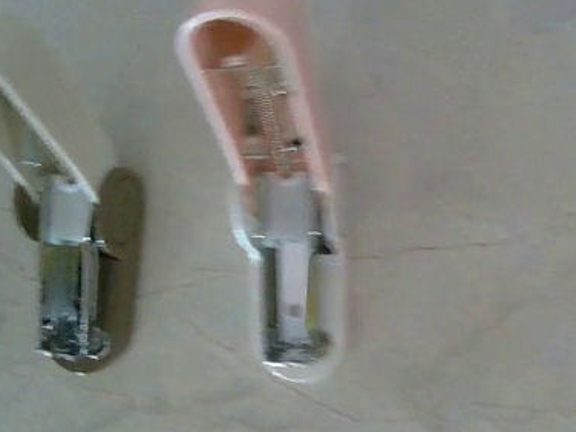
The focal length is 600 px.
Give me the range from the camera to the stapler at pixel (281, 204). (Unit: inches) 6.4
Need to know the nearer one: pixel (232, 423) or pixel (331, 215). pixel (331, 215)
Is pixel (219, 48) further away from the camera than pixel (284, 252)? No
Which is closer to where the photo was taken from, pixel (85, 394) or pixel (322, 219)? pixel (322, 219)
What's the range from the camera to pixel (176, 271) in inches? 7.6
Judging from the image, how far is pixel (219, 48) from the stapler at pixel (281, 204) in inches? 2.0
